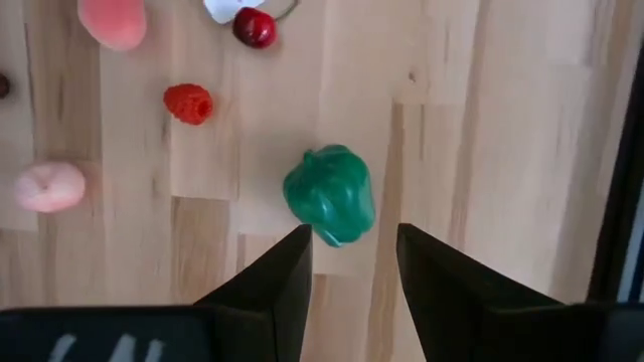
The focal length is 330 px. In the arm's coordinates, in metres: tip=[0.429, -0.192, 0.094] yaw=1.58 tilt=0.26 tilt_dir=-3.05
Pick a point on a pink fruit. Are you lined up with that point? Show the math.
Pink fruit: pixel (50, 184)
Where the gripper would land: (352, 206)
Error right in the image: about -0.171 m
Error up in the image: about 0.009 m
Image right, in the arm's axes = (cos(yaw), sin(yaw)) = (cos(1.58), sin(1.58)) = (-0.009, 1.000)
Image up, in the arm's axes = (-sin(yaw), cos(yaw)) = (-1.000, -0.009)
Move = error right * image right + error up * image up = -0.171 * (-0.009, 1.000) + 0.009 * (-1.000, -0.009) = (-0.007, -0.171) m
Target = tip + move = (0.429, -0.192) + (-0.007, -0.171) = (0.422, -0.363) m
Length of the move = sqrt((-0.007)^2 + (-0.171)^2) = 0.171 m
Lined up (within 0.02 m)? 0.171 >= 0.02, so no
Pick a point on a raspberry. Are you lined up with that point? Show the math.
Raspberry: pixel (186, 97)
Where the gripper would land: (352, 206)
Error right in the image: about -0.090 m
Error up in the image: about 0.057 m
Image right, in the arm's axes = (cos(yaw), sin(yaw)) = (cos(1.58), sin(1.58)) = (-0.009, 1.000)
Image up, in the arm's axes = (-sin(yaw), cos(yaw)) = (-1.000, -0.009)
Move = error right * image right + error up * image up = -0.090 * (-0.009, 1.000) + 0.057 * (-1.000, -0.009) = (-0.056, -0.091) m
Target = tip + move = (0.429, -0.192) + (-0.056, -0.091) = (0.373, -0.283) m
Length of the move = sqrt((-0.056)^2 + (-0.091)^2) = 0.107 m
Lined up (within 0.02 m)? 0.107 >= 0.02, so no
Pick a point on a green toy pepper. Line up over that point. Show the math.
Green toy pepper: pixel (327, 184)
Where the gripper would land: (352, 206)
Error right in the image: about -0.012 m
Error up in the image: about 0.011 m
Image right, in the arm's axes = (cos(yaw), sin(yaw)) = (cos(1.58), sin(1.58)) = (-0.009, 1.000)
Image up, in the arm's axes = (-sin(yaw), cos(yaw)) = (-1.000, -0.009)
Move = error right * image right + error up * image up = -0.012 * (-0.009, 1.000) + 0.011 * (-1.000, -0.009) = (-0.011, -0.012) m
Target = tip + move = (0.429, -0.192) + (-0.011, -0.012) = (0.418, -0.204) m
Length of the move = sqrt((-0.011)^2 + (-0.012)^2) = 0.016 m
Lined up before the move (within 0.02 m)? 0.016 < 0.02, so yes
